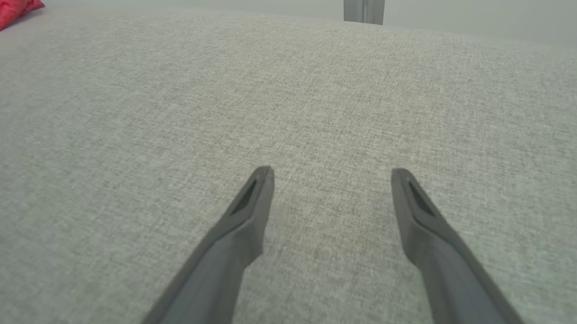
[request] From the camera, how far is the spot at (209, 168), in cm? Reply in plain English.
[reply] Looking through the camera, the spot at (209, 168) is about 13.6 centimetres away.
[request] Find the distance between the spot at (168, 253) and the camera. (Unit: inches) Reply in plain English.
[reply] The spot at (168, 253) has a depth from the camera of 4.4 inches.
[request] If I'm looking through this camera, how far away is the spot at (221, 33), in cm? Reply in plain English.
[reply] The camera sees the spot at (221, 33) at a depth of 25.4 centimetres.
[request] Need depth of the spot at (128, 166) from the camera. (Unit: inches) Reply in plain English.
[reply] The z-distance from the camera to the spot at (128, 166) is 5.7 inches.
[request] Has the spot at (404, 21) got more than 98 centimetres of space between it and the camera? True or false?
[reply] false
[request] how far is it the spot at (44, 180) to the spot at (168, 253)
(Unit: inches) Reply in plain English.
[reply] The distance separating the spot at (44, 180) and the spot at (168, 253) is roughly 3.3 inches.
